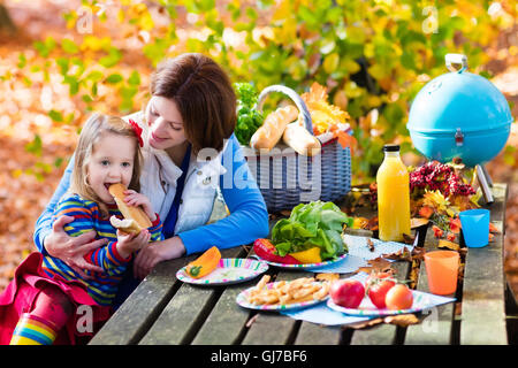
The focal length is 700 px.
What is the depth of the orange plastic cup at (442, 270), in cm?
192.4
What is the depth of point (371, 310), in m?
1.82
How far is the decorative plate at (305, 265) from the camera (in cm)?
217.8
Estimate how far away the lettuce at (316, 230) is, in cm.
227.1
